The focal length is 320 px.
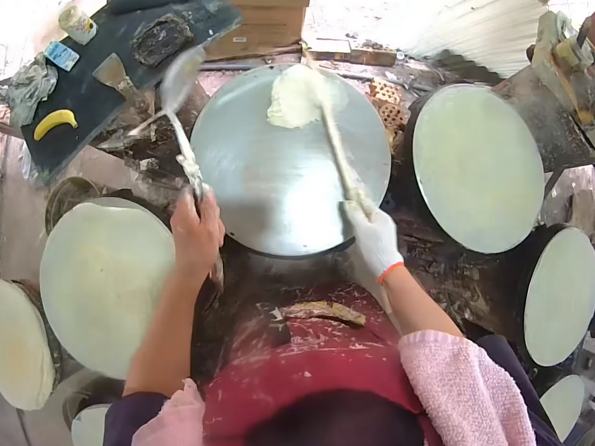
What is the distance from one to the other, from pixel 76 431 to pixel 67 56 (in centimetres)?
92.4

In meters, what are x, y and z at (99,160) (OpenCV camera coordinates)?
(-0.949, -0.318, 1.318)

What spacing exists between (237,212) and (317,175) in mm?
171

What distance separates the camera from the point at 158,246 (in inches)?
21.23

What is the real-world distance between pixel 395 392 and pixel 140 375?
314mm

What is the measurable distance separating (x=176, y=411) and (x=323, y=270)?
3.843 ft

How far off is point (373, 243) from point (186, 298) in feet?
0.99

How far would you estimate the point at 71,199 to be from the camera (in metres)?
1.00

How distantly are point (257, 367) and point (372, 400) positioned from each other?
138 mm

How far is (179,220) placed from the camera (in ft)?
1.22

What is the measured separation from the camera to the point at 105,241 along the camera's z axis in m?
0.54

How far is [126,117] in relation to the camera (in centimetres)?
60.7

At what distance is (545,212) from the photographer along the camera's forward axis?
1533 mm

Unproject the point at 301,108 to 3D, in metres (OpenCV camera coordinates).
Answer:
(0.010, -0.222, 0.595)

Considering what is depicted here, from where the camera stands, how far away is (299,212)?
61.0cm

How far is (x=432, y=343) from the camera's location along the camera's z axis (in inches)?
10.34

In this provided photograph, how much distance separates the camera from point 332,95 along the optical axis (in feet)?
1.98

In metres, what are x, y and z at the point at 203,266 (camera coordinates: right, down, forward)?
(-0.116, 0.053, 0.382)
